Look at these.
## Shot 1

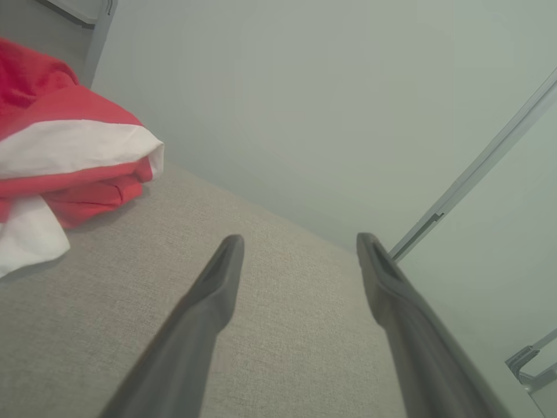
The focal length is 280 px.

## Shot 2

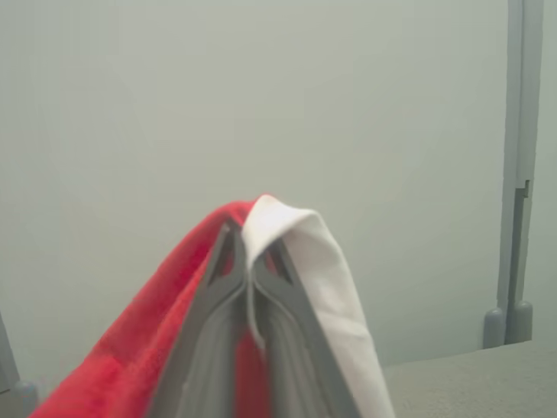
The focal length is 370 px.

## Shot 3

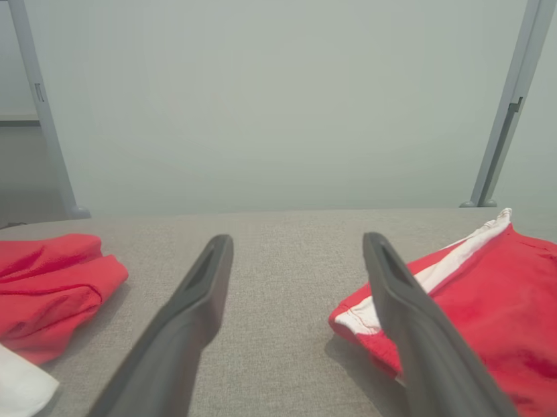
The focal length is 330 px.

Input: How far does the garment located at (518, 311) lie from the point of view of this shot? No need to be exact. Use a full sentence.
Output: The image puts the garment located at (518, 311) at a depth of 9 in.
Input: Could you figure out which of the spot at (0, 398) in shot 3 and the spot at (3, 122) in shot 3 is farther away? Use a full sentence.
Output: Of the spot at (0, 398) in shot 3 and the spot at (3, 122) in shot 3, the more remote from the camera is the spot at (3, 122) in shot 3.
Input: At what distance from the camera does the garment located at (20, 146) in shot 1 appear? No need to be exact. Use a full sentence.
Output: The z-distance from the camera to the garment located at (20, 146) in shot 1 is 8 in.
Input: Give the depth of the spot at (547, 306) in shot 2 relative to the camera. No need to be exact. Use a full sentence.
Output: The estimated depth of the spot at (547, 306) in shot 2 from the camera is 33 in.
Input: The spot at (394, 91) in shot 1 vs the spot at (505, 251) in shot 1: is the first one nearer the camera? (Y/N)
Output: Y
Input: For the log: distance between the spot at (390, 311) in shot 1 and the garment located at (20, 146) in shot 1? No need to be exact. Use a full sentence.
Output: The real-world distance between the spot at (390, 311) in shot 1 and the garment located at (20, 146) in shot 1 is approximately 9 in.
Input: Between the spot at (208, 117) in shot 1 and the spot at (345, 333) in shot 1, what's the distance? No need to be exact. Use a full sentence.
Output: The spot at (208, 117) in shot 1 and the spot at (345, 333) in shot 1 sit about 24 in from each other.
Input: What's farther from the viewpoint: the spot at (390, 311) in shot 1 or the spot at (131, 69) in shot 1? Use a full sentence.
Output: Ranking the spot at (390, 311) in shot 1 and the spot at (131, 69) in shot 1 by depth, the farther comes out as the spot at (131, 69) in shot 1.
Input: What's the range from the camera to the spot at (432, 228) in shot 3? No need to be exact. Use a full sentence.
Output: The distance from the camera to the spot at (432, 228) in shot 3 is 17 in.
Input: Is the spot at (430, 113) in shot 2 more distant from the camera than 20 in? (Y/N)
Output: Y
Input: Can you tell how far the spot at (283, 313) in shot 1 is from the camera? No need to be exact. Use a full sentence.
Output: The z-distance from the camera to the spot at (283, 313) in shot 1 is 12 in.
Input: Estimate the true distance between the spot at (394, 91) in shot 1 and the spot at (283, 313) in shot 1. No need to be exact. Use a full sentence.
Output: A string stretched from the spot at (394, 91) in shot 1 to the spot at (283, 313) in shot 1 would measure 25 in.
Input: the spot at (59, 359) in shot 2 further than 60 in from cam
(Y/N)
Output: N
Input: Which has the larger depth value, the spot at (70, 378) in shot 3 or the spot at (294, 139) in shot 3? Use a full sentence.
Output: Seen from the camera, of the spot at (70, 378) in shot 3 and the spot at (294, 139) in shot 3 the further one is the spot at (294, 139) in shot 3.
